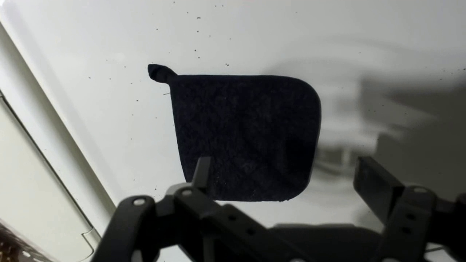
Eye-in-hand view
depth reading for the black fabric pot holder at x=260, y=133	300 mm
